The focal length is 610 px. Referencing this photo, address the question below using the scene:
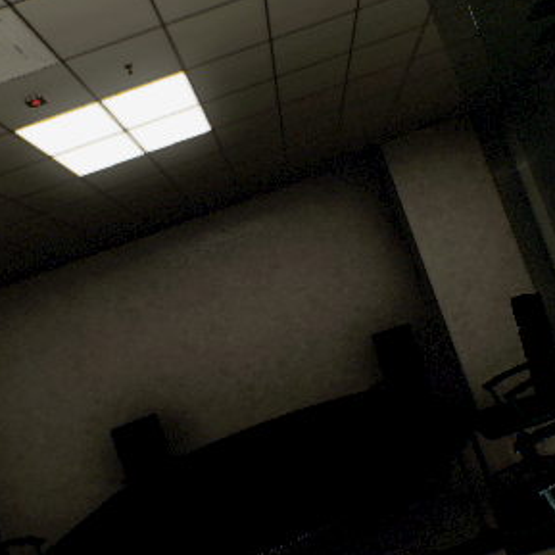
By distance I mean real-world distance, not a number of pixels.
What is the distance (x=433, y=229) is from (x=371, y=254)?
74 cm

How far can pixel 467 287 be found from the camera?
245 inches

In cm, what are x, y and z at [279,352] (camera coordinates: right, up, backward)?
(3, -82, -666)

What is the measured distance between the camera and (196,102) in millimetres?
3891

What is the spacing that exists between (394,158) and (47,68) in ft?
13.5

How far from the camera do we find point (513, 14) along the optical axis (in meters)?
4.22

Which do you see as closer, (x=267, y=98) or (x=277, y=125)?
(x=267, y=98)

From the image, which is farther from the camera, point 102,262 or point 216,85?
point 102,262

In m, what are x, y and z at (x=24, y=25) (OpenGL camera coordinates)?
(-1.03, 1.02, -2.59)

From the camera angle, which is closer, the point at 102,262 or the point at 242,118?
the point at 242,118

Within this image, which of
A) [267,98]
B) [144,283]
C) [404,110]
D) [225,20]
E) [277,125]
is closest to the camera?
[225,20]

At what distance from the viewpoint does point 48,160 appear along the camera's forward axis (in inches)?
157

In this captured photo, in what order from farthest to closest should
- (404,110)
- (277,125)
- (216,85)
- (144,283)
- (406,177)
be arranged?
1. (144,283)
2. (406,177)
3. (404,110)
4. (277,125)
5. (216,85)

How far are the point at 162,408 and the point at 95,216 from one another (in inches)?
91.3

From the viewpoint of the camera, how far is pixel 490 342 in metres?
6.16

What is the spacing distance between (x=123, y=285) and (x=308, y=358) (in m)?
2.17

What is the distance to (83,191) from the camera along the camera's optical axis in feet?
15.6

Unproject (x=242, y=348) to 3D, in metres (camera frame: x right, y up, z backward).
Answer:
(-0.37, -0.78, -6.68)

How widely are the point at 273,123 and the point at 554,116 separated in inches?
105

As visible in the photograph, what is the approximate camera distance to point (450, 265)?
625 centimetres

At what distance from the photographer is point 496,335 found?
20.2ft

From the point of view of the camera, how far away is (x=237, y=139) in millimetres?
4788

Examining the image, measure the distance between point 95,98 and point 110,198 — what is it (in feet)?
5.97
